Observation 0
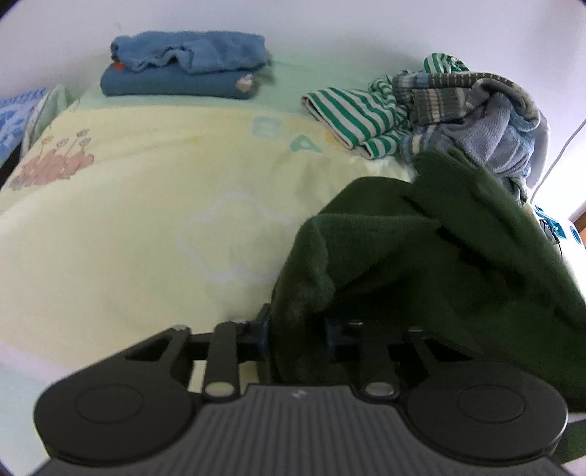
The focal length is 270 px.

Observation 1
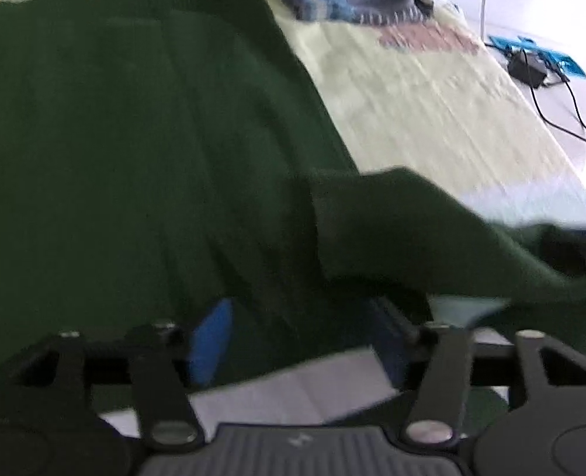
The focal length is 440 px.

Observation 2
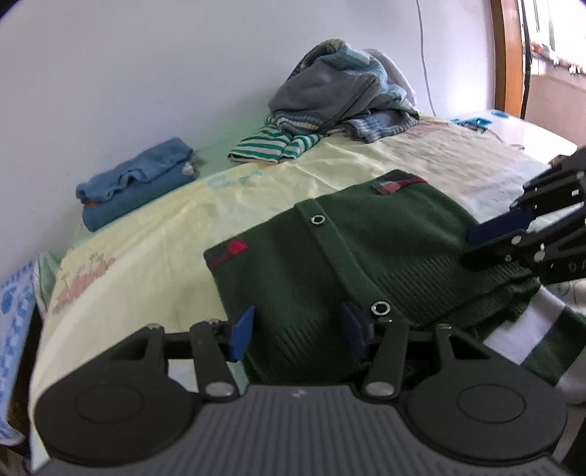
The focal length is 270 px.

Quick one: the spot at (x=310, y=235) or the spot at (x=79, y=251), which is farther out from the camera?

the spot at (x=79, y=251)

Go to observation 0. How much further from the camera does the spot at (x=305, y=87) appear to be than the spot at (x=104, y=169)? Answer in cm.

17.2 centimetres

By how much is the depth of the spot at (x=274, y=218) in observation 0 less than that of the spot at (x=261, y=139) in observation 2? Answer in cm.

23.1 centimetres

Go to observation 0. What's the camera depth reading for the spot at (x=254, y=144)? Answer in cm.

27.2 centimetres

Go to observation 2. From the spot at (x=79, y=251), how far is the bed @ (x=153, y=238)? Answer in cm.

17.7 centimetres

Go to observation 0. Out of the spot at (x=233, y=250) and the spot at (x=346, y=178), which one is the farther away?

the spot at (x=346, y=178)

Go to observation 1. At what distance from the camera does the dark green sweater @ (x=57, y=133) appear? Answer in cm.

22.4 centimetres

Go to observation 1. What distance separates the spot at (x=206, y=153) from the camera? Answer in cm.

24.6 centimetres

